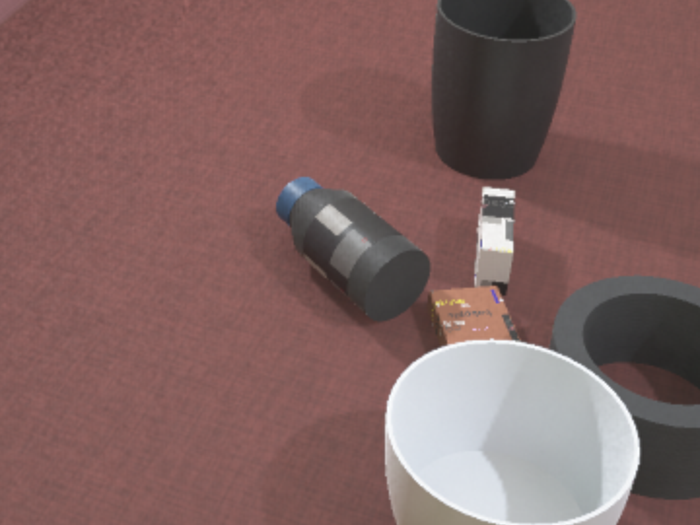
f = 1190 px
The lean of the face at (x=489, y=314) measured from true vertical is 90°.
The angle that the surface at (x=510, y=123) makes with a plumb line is 5°.
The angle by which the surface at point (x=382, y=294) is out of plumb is 0°.
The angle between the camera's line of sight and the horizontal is 40°.
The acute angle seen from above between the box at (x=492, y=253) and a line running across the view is 83°.
